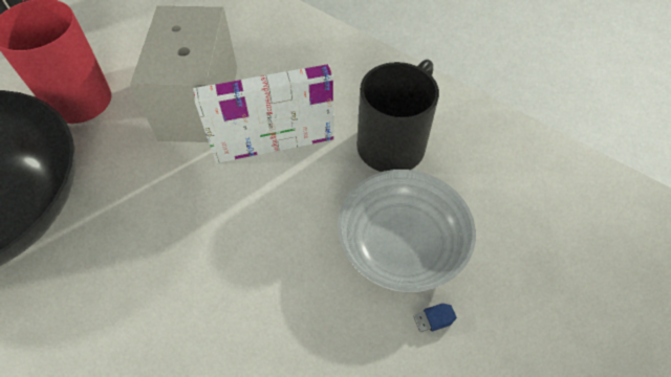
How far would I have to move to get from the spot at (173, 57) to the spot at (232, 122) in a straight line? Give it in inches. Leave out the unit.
3.2

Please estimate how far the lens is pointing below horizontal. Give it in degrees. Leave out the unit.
57

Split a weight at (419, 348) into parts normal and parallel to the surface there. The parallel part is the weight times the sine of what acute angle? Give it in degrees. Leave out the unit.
0

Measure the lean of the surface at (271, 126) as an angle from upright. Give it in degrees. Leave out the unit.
0

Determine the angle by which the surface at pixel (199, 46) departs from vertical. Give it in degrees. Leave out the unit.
90

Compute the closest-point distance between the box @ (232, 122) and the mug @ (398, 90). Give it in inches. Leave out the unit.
0.9

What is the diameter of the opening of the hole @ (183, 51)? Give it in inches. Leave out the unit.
0.5

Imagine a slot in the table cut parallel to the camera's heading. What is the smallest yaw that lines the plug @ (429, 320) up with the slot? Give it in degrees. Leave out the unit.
72

